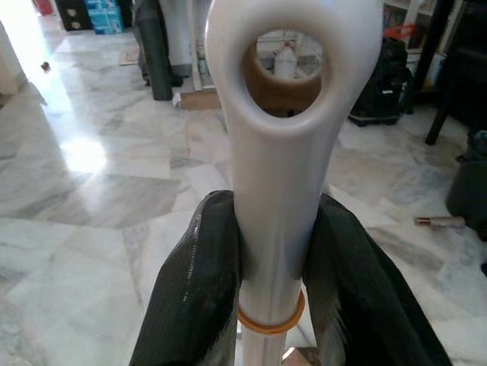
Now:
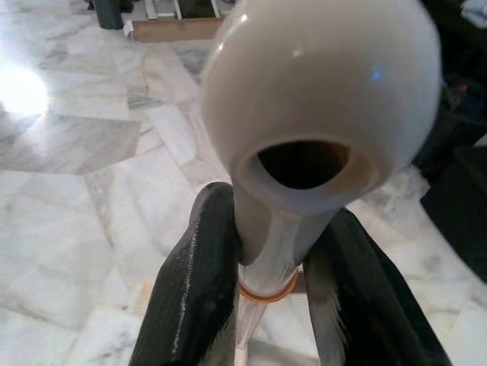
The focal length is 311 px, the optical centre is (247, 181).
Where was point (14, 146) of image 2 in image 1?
[66, 201]
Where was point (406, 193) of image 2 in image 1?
[463, 258]
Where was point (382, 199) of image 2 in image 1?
[432, 263]
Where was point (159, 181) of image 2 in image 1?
hidden
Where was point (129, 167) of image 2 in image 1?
[165, 223]
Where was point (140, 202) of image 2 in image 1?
hidden
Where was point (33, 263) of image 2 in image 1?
[63, 315]
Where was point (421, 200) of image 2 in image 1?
[482, 266]
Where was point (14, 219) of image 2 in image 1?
[54, 269]
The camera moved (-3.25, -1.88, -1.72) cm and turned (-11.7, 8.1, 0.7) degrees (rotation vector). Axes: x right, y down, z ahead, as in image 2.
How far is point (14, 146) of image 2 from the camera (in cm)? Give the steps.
Match in image 1: (66, 201)
Lens distortion: small
Corrected for the turn = (66, 201) rotated by (11.7, -8.1, -0.7) degrees = (0, 139)
Parallax in x = 0 - 14 = -14 px
Pixels from centre = 0 - 247 = -247 px
Depth = (focal length * move right - pixels from centre * move ahead) / parallax = (311 * (-3.25) - (-247) * (-1.72)) / (-14) = (-1010.75 - 424.84) / (-14) = -1435.59 / (-14) = 102.5 cm
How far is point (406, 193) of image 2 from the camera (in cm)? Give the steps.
Match in image 1: (463, 258)
Lens distortion: small
Corrected for the turn = (463, 258) rotated by (11.7, -8.1, -0.7) degrees = (399, 187)
Parallax in x = 399 - 406 = -7 px, too small to triangulate
Depth by eye: about 107.3 cm
